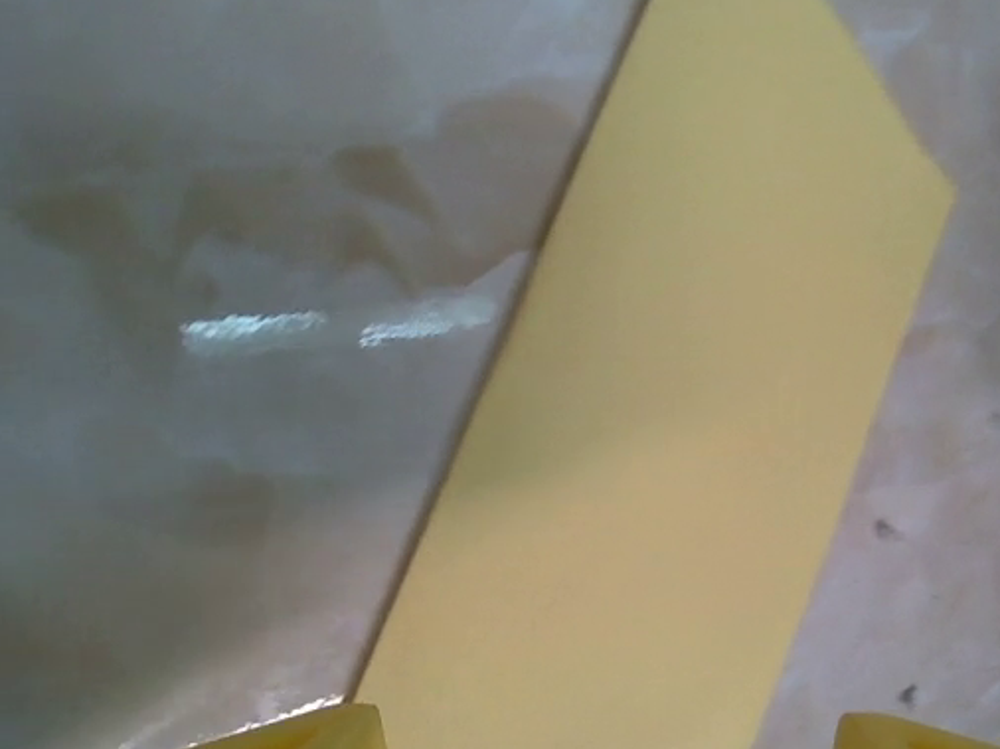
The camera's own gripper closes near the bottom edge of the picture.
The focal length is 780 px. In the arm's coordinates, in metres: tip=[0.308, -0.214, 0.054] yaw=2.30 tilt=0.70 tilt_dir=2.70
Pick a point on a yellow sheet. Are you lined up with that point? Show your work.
Yellow sheet: at (580, 655)
Spot straight below the gripper: (449, 629)
Offset right in the picture ≈ 0.025 m
Offset up in the picture ≈ -0.011 m
Picture right, in the arm's axes = (cos(yaw), sin(yaw)) = (cos(2.30), sin(2.30)) = (-0.666, 0.746)
Picture up, in the arm's axes = (-sin(yaw), cos(yaw)) = (-0.746, -0.666)
Move = offset right · picture right + offset up · picture up = 0.025 · (-0.666, 0.746) + (-0.011) · (-0.746, -0.666) = (-0.008, 0.026) m
New position = tip + move = (0.308, -0.214) + (-0.008, 0.026) = (0.300, -0.188) m
Length of the move = √((-0.008)² + 0.026²) = 0.027 m
Lined up (within 0.02 m)? 0.027 ≥ 0.02, so no
